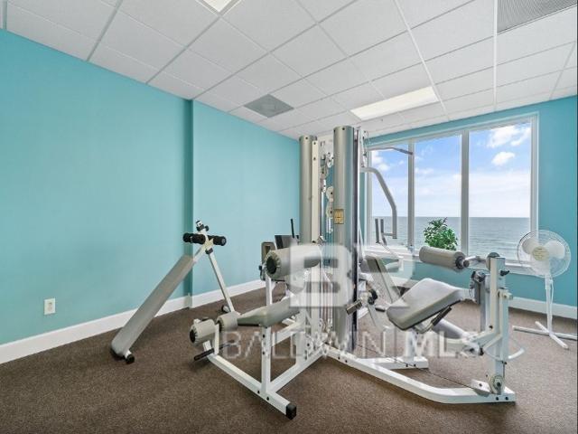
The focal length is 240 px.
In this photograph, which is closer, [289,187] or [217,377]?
[217,377]

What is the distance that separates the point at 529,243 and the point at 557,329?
123cm

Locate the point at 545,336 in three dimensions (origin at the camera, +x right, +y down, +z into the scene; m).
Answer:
(2.53, 1.18, 2.39)

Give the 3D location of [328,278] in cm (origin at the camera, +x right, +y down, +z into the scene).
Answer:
(30, 47, 184)

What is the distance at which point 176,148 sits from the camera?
121 inches

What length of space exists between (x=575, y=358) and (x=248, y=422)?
2698mm

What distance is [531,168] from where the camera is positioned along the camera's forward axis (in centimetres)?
307

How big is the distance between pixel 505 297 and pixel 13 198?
3.67 metres

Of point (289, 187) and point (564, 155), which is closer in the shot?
point (564, 155)

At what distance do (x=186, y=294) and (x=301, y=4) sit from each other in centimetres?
321

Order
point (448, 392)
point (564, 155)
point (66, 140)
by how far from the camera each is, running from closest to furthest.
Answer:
point (448, 392) < point (66, 140) < point (564, 155)

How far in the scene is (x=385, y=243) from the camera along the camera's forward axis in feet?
11.1

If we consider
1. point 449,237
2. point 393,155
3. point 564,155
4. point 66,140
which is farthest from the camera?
point 393,155

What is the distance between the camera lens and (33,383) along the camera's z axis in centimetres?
168

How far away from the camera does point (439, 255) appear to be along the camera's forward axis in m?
1.56

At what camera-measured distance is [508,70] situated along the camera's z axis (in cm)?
239

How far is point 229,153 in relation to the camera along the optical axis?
3590 mm

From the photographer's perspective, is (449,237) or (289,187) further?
(289,187)

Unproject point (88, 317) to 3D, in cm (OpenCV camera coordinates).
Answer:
(-195, 98, 237)

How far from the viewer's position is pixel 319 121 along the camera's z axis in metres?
3.80

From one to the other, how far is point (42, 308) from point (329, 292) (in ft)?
8.18

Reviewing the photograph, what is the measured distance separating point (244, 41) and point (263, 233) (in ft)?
8.95

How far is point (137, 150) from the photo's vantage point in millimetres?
2717
